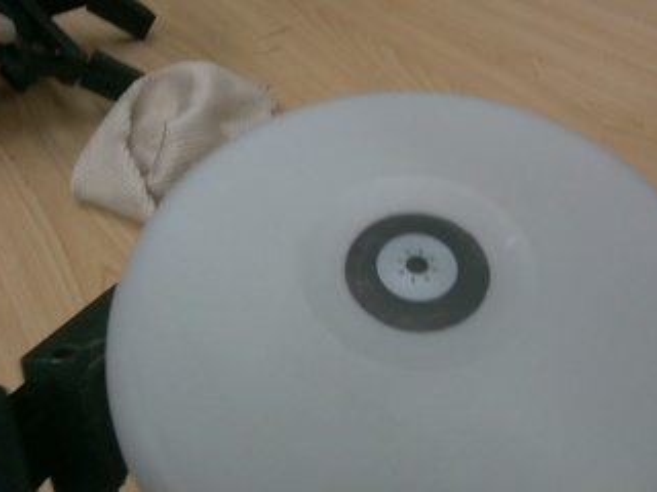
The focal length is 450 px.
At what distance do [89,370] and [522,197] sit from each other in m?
0.072

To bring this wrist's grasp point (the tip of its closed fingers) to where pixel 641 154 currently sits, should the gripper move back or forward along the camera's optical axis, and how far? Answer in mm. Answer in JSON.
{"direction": "forward", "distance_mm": 127}

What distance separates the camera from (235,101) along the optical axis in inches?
9.94

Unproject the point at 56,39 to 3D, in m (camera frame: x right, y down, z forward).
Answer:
(-0.153, -0.117, 0.261)

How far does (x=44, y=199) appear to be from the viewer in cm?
24.9

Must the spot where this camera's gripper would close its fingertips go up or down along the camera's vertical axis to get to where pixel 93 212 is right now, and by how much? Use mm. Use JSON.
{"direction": "up", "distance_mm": 24}

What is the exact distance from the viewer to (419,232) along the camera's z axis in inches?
2.75

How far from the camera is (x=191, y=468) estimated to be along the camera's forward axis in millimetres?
53

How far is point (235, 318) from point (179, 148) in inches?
7.03

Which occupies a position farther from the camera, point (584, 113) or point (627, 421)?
point (584, 113)

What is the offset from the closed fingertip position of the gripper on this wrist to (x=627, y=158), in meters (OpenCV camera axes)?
(0.150, -0.055, 0.125)

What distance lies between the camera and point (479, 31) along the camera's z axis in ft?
1.080

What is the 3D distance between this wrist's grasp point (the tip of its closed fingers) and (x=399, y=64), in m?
0.240

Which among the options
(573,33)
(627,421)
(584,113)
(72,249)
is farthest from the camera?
(573,33)

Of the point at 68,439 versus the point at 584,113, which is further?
the point at 584,113

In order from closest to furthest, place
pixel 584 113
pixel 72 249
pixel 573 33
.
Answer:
pixel 72 249 < pixel 584 113 < pixel 573 33

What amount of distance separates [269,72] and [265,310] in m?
0.282

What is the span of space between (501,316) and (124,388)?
52mm

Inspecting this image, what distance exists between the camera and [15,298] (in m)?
0.210

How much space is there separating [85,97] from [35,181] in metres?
0.079

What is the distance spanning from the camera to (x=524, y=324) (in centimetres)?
5.9

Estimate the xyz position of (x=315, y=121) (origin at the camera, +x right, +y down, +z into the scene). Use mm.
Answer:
(-2, -24, 88)

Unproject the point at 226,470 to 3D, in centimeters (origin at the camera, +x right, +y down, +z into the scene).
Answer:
(-1.2, 2.6, 5.2)

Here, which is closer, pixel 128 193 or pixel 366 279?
pixel 366 279

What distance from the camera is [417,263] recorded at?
0.219 feet

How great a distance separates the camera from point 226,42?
1.120ft

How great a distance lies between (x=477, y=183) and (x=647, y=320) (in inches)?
1.28
